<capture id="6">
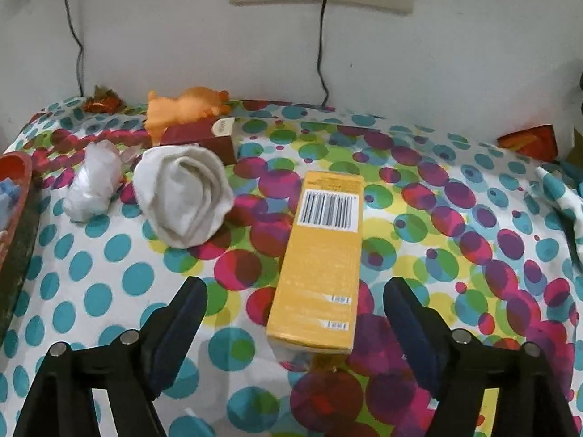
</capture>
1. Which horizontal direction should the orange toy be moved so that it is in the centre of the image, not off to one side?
right
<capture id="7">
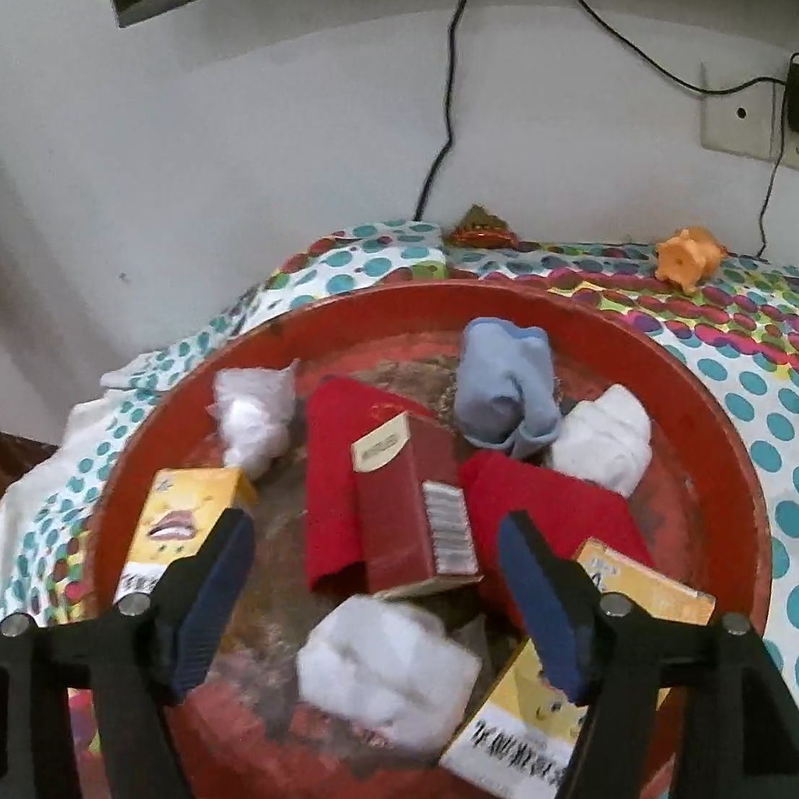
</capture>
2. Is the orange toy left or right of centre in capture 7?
right
